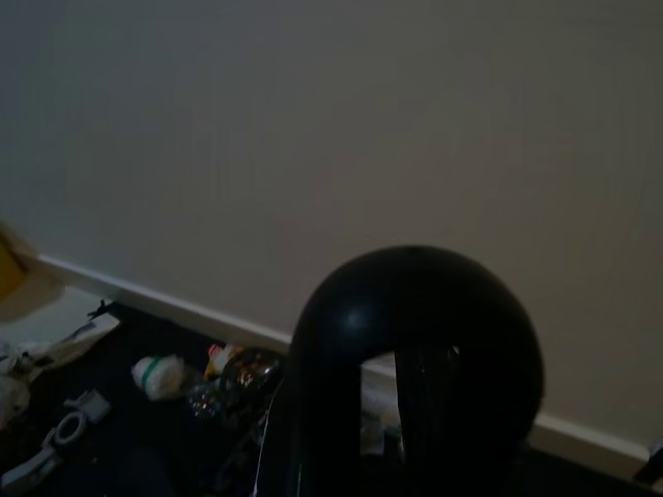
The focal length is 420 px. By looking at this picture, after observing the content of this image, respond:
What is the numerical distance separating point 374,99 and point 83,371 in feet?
2.524

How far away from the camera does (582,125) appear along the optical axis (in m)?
0.328

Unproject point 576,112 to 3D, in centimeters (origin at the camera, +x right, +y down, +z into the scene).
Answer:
(19.1, -10.2, 32.4)

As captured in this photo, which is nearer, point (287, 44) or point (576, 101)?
point (576, 101)

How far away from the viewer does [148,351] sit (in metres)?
0.829

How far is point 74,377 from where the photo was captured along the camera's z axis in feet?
2.637

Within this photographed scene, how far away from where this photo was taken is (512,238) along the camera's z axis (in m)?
0.422

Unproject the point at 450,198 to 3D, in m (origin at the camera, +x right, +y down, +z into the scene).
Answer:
(0.120, -0.045, 0.420)

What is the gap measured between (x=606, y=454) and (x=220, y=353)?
2.018ft

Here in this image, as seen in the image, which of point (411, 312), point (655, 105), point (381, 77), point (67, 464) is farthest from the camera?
point (67, 464)

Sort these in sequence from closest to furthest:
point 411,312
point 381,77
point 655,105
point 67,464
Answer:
point 411,312 < point 655,105 < point 381,77 < point 67,464

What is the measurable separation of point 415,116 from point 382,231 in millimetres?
147

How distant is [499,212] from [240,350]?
520 mm

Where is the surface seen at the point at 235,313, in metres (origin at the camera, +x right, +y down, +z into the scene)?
(-0.171, 0.126, 0.765)

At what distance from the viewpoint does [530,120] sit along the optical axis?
341 millimetres

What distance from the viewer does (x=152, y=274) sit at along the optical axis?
807mm

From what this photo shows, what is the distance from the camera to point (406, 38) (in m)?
0.338

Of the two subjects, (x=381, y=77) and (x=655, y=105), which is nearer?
(x=655, y=105)

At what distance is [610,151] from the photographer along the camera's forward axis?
332 millimetres

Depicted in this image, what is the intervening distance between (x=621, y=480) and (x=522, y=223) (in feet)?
1.482

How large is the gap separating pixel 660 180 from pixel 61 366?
97.3 cm

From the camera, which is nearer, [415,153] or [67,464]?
[415,153]

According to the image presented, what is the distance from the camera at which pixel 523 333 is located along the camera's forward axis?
6.3cm
